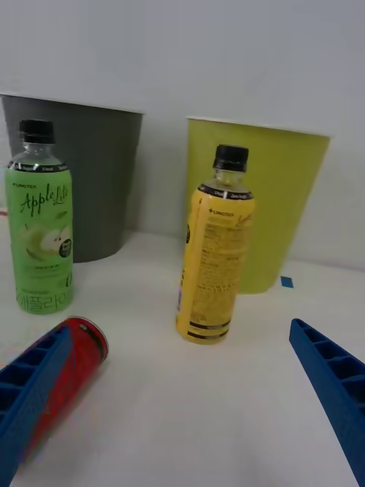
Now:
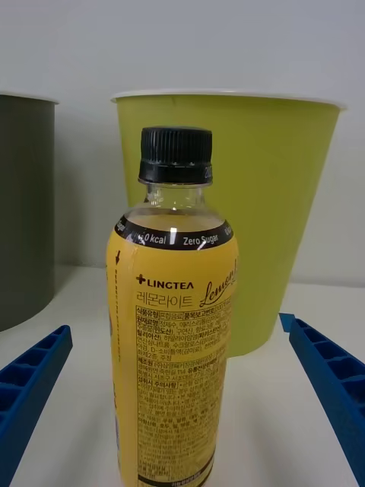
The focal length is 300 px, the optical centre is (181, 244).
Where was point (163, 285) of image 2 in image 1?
[220, 213]
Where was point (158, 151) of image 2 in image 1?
[223, 155]
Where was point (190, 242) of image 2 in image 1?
[234, 196]
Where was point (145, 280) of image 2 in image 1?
[212, 211]
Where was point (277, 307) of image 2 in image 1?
[279, 264]
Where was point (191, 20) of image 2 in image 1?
[240, 63]
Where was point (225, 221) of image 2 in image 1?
[250, 191]
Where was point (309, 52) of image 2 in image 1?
[322, 91]
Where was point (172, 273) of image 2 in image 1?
[225, 208]
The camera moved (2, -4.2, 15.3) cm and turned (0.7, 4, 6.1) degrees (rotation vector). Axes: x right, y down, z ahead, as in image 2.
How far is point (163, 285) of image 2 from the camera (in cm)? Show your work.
Match in image 1: (220, 213)
Lens distortion: small
Corrected for the turn = (220, 213) rotated by (-0.7, -4, -6.1) degrees = (196, 214)
Disparity in y = 214 − 285 = -71 px
Pixels from centre = 214 − 244 = -30 px
Depth = (focal length × move down − pixels from centre × move ahead) ÷ disparity = (300 × (-4.2) − (-30) × 15.3) ÷ (-71) = (-1260 − (-459)) ÷ (-71) = -801 ÷ (-71) = 11.3 cm
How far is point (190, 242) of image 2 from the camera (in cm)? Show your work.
Match in image 1: (234, 196)
Lens distortion: small
Corrected for the turn = (234, 196) rotated by (-0.7, -4, -6.1) degrees = (207, 196)
Disparity in y = 196 − 242 = -46 px
Pixels from centre = 196 − 244 = -48 px
Depth = (focal length × move down − pixels from centre × move ahead) ÷ disparity = (300 × (-4.2) − (-48) × 15.3) ÷ (-46) = (-1260 − (-734.4)) ÷ (-46) = -525.6 ÷ (-46) = 11.4 cm
